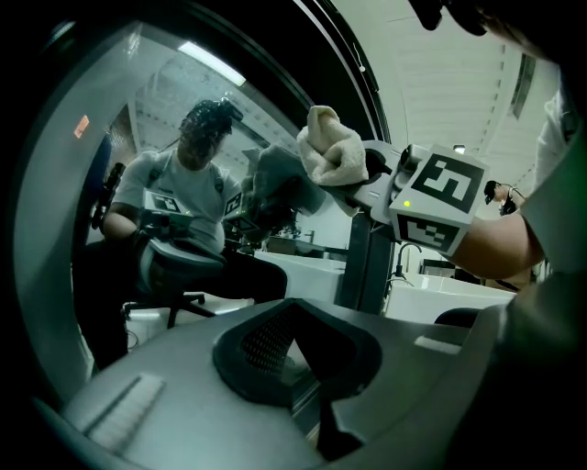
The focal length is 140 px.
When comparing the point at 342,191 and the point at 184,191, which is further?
the point at 184,191

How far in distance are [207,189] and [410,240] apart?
54.8cm

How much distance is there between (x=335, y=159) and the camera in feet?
0.379

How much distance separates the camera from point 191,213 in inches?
15.70

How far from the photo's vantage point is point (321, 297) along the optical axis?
2.056ft

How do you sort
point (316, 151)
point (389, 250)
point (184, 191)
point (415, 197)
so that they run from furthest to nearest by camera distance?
point (389, 250) > point (184, 191) > point (316, 151) > point (415, 197)

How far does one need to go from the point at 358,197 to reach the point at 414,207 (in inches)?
2.51

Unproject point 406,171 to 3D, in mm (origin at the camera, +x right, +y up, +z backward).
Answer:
(111, 63, -110)

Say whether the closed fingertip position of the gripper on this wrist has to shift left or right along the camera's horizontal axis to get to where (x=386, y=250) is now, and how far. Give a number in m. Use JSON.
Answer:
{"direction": "right", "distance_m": 0.371}

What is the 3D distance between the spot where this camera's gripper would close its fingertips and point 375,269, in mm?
550

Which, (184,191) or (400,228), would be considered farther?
(184,191)

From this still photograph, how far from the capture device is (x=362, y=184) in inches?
5.54

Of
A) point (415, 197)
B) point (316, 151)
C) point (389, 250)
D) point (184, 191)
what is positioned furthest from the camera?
point (389, 250)

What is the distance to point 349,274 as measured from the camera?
1.914ft

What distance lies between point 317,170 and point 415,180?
8.5 cm

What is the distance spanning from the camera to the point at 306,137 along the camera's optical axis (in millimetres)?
126

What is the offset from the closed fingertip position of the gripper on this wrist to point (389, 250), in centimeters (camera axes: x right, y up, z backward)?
(38.0, -1.1, -40.0)

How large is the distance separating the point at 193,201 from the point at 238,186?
170 millimetres

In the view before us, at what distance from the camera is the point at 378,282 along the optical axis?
52.6 cm

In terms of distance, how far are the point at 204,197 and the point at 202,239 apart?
14.3 centimetres

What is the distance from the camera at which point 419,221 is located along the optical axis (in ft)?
0.283

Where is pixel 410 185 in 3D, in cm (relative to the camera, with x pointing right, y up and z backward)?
(9.1, 3.9, -8.9)

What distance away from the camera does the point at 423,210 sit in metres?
0.078

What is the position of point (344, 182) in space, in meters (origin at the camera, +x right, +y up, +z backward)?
(0.046, 0.050, -0.123)

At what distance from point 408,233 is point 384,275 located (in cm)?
51.8

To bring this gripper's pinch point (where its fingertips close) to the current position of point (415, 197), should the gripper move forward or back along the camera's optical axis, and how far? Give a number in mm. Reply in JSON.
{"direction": "back", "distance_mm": 25}
